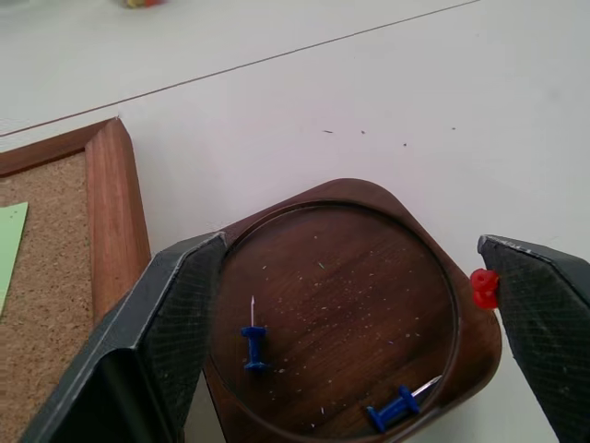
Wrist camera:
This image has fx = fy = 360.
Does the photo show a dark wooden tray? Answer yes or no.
yes

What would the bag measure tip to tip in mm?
not in the image

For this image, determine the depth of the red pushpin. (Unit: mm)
approx. 97 mm

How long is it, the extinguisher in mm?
not in the image

